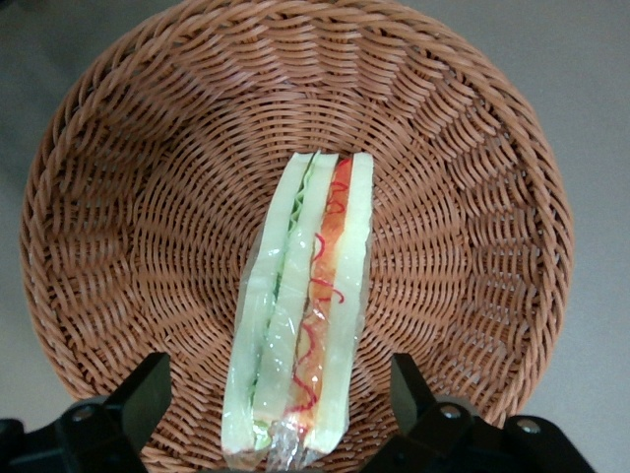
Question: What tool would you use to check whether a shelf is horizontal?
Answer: A spirit level

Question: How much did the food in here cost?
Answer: Can't tell from the photo.

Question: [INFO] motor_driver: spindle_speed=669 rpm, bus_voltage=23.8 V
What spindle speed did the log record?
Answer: 669 rpm

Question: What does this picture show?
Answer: A plastic-wrapped sandwich lies in a round woven basket, with two black gripper fingers at the bottom edge.

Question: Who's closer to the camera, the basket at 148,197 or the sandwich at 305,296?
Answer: The sandwich.

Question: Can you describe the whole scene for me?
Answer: A round brown wicker basket sits on a plain grey surface, seen from above. Inside it is a wrapped sandwich with pale bread, a green layer and an orange-red filling. Black gripper fingers reach in from the bottom left and bottom right.

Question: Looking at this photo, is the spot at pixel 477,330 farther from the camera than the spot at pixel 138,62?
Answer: Yes.

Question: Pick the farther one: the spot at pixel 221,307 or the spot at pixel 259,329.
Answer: The spot at pixel 221,307.

